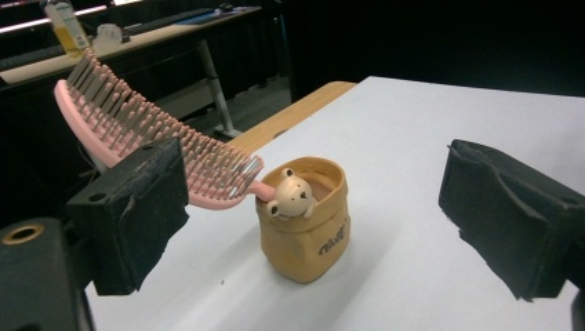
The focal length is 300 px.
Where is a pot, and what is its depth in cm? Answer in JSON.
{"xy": [304, 219], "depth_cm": 21.9}
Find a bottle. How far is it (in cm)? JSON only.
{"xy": [65, 28], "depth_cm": 96.9}
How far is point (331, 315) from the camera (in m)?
0.230
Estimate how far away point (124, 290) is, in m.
0.070
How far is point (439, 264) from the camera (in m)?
0.251
